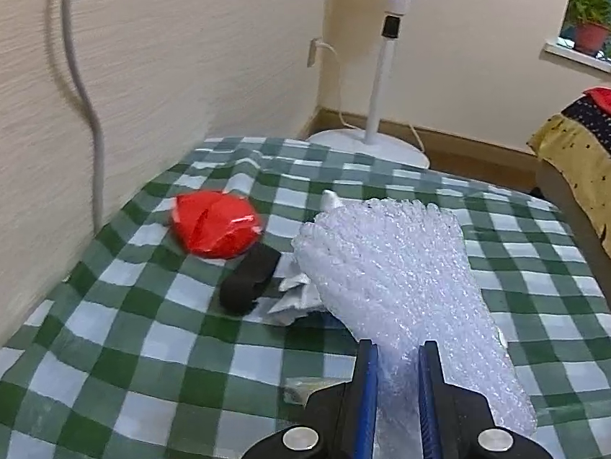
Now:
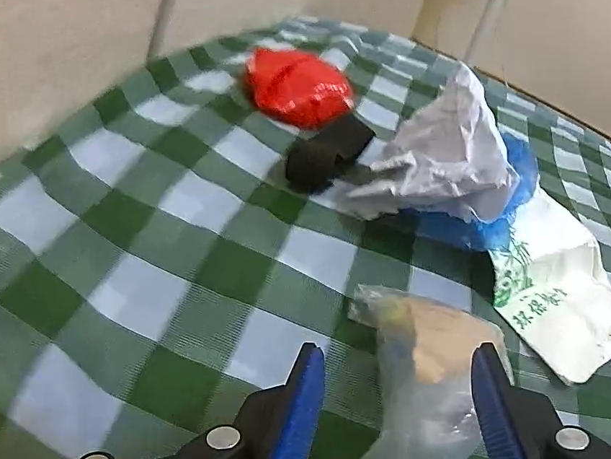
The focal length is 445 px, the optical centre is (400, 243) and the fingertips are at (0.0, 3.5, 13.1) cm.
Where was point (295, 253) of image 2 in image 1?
[240, 365]
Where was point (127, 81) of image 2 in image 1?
[86, 254]
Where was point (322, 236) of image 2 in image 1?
[257, 347]
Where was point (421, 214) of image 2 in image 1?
[324, 313]
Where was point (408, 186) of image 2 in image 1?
[305, 300]
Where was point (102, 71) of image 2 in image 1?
[66, 247]
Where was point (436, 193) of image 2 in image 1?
[327, 300]
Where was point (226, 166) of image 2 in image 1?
[178, 309]
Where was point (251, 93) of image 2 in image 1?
[181, 240]
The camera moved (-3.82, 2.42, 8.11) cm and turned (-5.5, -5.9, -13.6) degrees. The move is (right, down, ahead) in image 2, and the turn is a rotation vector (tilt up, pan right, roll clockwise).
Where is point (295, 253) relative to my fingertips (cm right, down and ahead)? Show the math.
Match in image 1: (240, 365)
Lens distortion: too large to triangulate
Depth by eye ≈ 19.4 cm
Right of the camera = (x − centre x) × depth / focal length = (295 − 400) × 19.4 / 445 = -4.6 cm
Down from the camera = (y − centre y) × depth / focal length = (253 − 243) × 19.4 / 445 = 0.4 cm
From the fingertips = (right, down, depth) − fingertips = (-4.6, 0.4, 19.4) − (0.0, 3.5, 13.1) = (-4.6, -3.1, 6.3) cm
If I closed now, would that point be between the fingertips? no
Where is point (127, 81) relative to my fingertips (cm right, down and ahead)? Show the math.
Match in image 1: (86, 254)
Lens distortion: too large to triangulate
Depth by eye ≈ 21.1 cm
Right of the camera ≈ -15.8 cm
Down from the camera ≈ -9.4 cm
From the fingertips = (right, down, depth) − fingertips = (-15.8, -9.4, 21.1) − (0.0, 3.5, 13.1) = (-15.8, -12.9, 8.0) cm
If I closed now, would that point be between the fingertips? no
